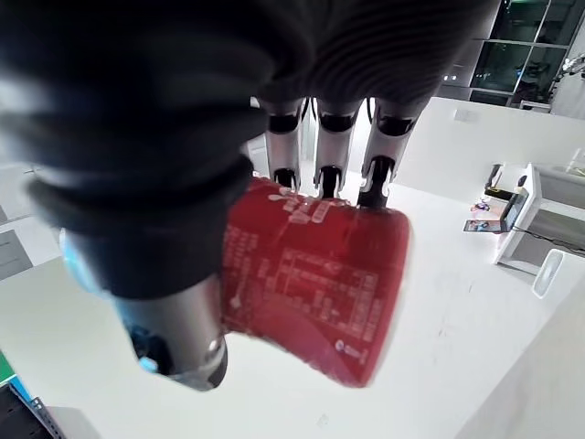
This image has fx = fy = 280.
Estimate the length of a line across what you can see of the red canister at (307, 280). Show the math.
True size ≈ 5.7 cm
Opposite edges: (290, 352), (328, 199)
Size in the image = √((328 − 290)² + (352 − 199)²) = 158 px
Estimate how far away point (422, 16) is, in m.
0.061
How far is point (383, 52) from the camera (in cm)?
6.9
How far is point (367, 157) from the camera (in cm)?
14.4
